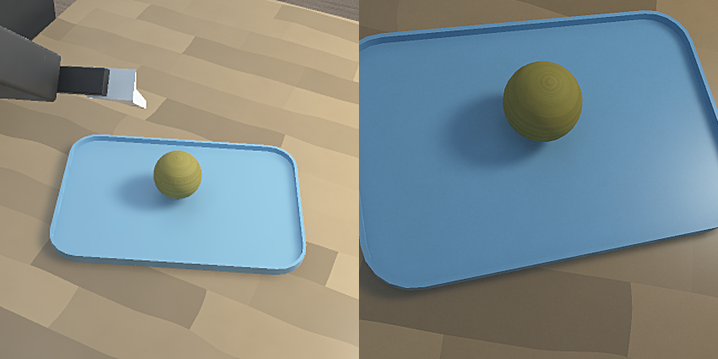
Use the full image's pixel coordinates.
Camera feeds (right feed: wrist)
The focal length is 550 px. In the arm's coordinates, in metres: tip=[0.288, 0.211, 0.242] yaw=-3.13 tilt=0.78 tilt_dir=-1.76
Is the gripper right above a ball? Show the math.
Ball: pixel (542, 101)
Going straight down, the gripper lands at: (476, 354)
Gap right in the picture ≈ 0.031 m
Gap up in the picture ≈ 0.157 m
Picture right, in the arm's axes = (cos(yaw), sin(yaw)) = (cos(-3.13), sin(-3.13)) = (-1.000, -0.012)
Picture up, in the arm's axes = (-sin(yaw), cos(yaw)) = (0.012, -1.000)
Move = gap right × picture right + gap up × picture up = 0.031 × (-1.000, -0.012) + 0.157 × (0.012, -1.000) = (-0.029, -0.157) m
Target = tip + move = (0.288, 0.211) + (-0.029, -0.157) = (0.259, 0.054) m
Distance to move = √((-0.029)² + (-0.157)²) = 0.160 m
Lined up (within 0.02 m)? 0.160 ≥ 0.02, so no
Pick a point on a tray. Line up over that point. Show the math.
Tray: pixel (512, 189)
Going straight down, the gripper lands at: (476, 354)
Gap right in the picture ≈ 0.019 m
Gap up in the picture ≈ 0.113 m
Picture right, in the arm's axes = (cos(yaw), sin(yaw)) = (cos(-3.13), sin(-3.13)) = (-1.000, -0.012)
Picture up, in the arm's axes = (-sin(yaw), cos(yaw)) = (0.012, -1.000)
Move = gap right × picture right + gap up × picture up = 0.019 × (-1.000, -0.012) + 0.113 × (0.012, -1.000) = (-0.018, -0.113) m
Target = tip + move = (0.288, 0.211) + (-0.018, -0.113) = (0.270, 0.098) m
Distance to move = √((-0.018)² + (-0.113)²) = 0.114 m
Already lined up (within 0.02 m)? 0.114 ≥ 0.02, so no
